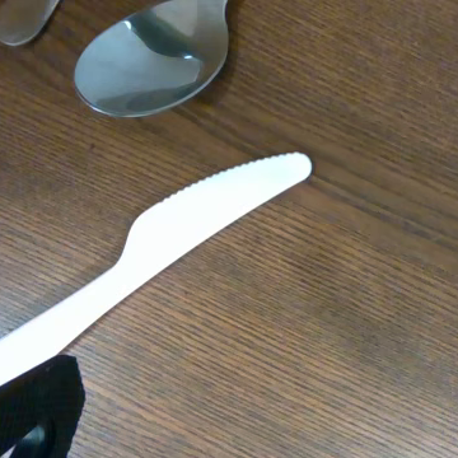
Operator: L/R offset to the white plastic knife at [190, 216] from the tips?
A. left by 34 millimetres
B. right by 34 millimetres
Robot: A
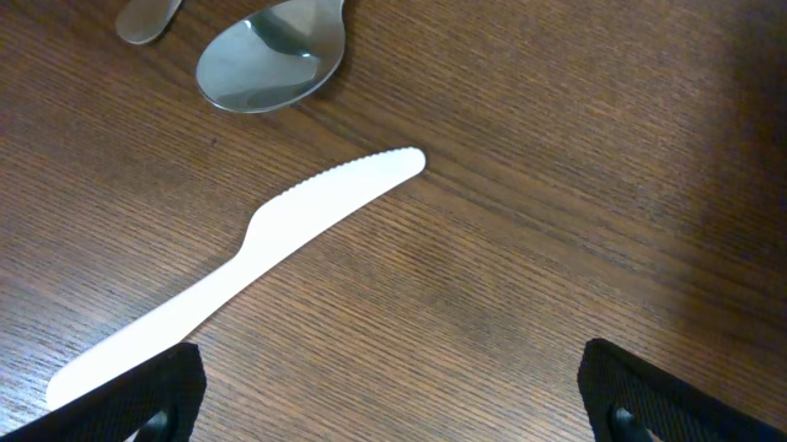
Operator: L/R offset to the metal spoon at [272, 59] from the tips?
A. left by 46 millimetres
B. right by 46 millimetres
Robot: A
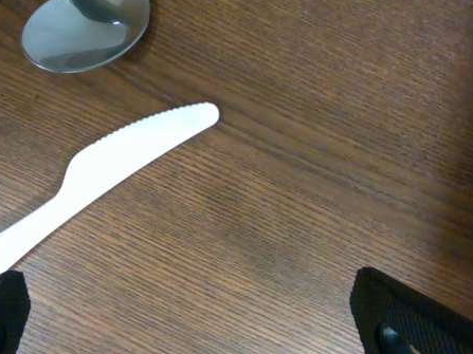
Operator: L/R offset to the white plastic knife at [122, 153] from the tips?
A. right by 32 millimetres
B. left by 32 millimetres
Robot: B
